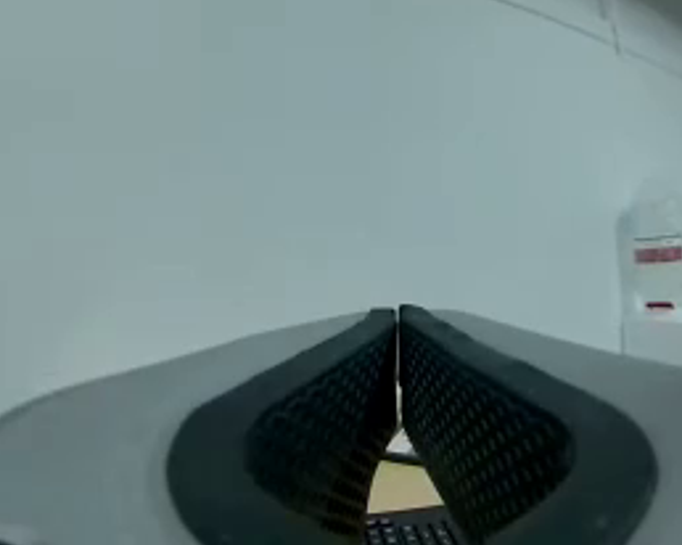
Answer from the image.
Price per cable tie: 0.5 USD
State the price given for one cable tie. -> 0.5 USD
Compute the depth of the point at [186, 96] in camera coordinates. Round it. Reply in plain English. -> From the lens, the point at [186, 96] is about 89 centimeters away.
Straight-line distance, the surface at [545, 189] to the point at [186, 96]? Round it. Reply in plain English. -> The 3D distance between the surface at [545, 189] and the point at [186, 96] comes to 121 centimeters.
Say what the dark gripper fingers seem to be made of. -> They seem to be made of black rubber or soft plastic with a textured inner surface.
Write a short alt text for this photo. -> A gripper with dark, textured fingers is held in front of a plain pale surface, with a red-marked item at the right edge.
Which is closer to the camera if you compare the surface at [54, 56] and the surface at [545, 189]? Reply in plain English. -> In the depth comparison of the surface at [54, 56] and the surface at [545, 189], the closer one is the surface at [54, 56].
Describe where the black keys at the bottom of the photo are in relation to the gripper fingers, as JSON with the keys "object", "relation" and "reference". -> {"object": "black keys", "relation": "seen in the gap between", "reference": "gripper fingers"}
